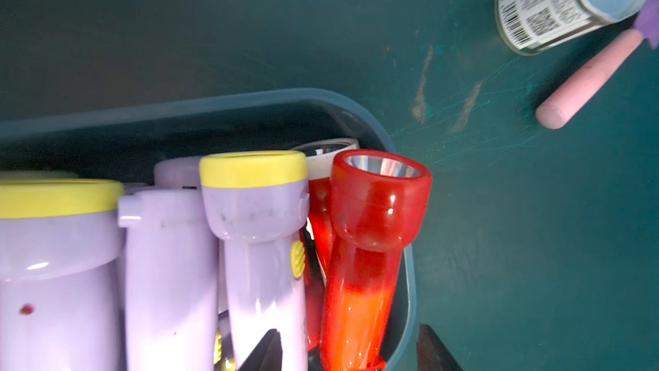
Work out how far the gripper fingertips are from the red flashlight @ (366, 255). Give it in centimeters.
2.9 centimeters
